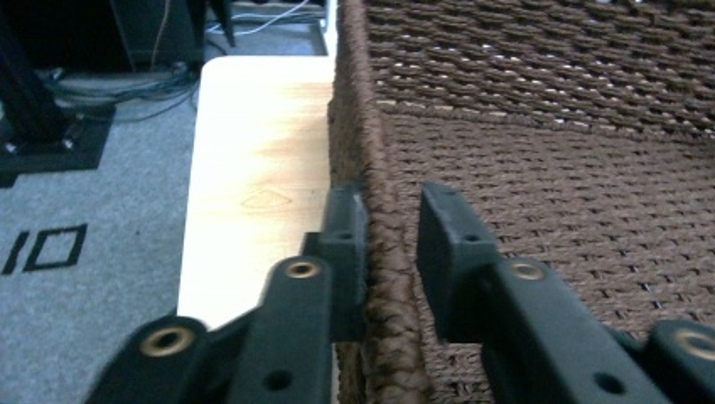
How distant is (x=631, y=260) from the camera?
0.228 meters

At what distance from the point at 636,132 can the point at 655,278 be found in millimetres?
168

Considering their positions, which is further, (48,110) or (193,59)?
(193,59)

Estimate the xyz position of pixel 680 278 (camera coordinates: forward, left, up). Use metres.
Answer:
(0.223, -0.198, -0.047)

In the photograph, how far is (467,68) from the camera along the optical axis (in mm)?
284

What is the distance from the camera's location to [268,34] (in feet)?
5.643

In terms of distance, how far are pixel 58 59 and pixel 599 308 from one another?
1500 millimetres

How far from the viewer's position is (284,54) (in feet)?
5.272

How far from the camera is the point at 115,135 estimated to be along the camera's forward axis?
1112mm

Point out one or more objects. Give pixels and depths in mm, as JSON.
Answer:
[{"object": "basket", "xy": [547, 169], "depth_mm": 279}]

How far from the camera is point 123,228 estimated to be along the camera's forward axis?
901 millimetres

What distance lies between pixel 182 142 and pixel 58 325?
1.942 ft

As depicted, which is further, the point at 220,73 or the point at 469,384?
the point at 220,73

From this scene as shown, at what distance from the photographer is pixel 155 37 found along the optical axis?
3.982 ft

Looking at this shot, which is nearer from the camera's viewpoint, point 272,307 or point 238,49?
point 272,307

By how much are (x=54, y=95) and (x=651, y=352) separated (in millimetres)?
1527

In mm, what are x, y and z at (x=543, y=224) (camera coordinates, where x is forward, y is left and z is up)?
(239, -122, -15)

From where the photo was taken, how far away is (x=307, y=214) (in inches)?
9.18
